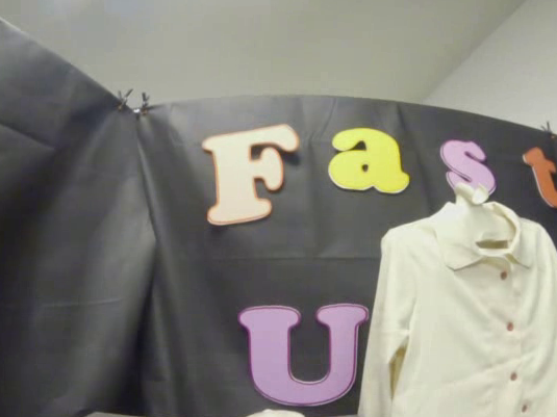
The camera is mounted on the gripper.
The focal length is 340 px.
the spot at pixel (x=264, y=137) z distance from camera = 977 mm.
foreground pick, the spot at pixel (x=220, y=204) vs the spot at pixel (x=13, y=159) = The spot at pixel (x=13, y=159).
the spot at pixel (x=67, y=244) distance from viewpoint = 600 mm.
